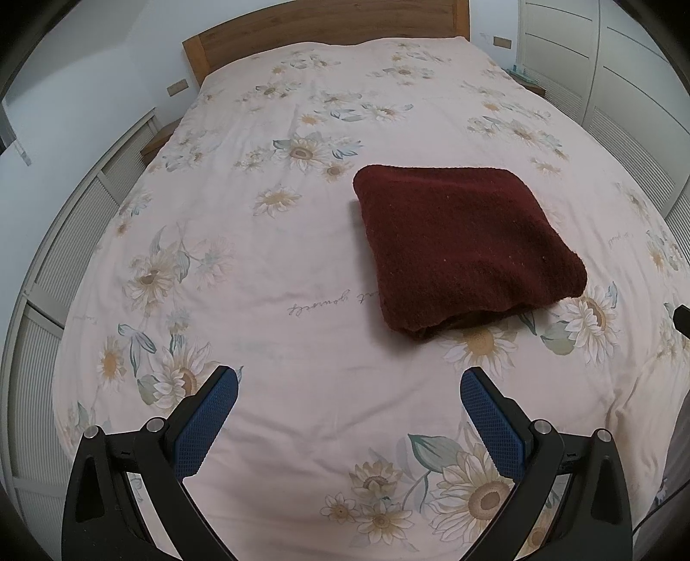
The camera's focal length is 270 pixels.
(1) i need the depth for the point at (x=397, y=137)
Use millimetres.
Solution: Roughly 496 millimetres
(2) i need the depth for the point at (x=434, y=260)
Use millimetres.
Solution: Roughly 240 millimetres
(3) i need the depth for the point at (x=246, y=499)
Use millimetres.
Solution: Roughly 209 millimetres
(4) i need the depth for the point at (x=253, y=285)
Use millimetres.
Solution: Roughly 346 millimetres
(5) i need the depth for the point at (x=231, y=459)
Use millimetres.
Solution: Roughly 234 millimetres
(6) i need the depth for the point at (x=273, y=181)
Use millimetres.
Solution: Roughly 458 millimetres
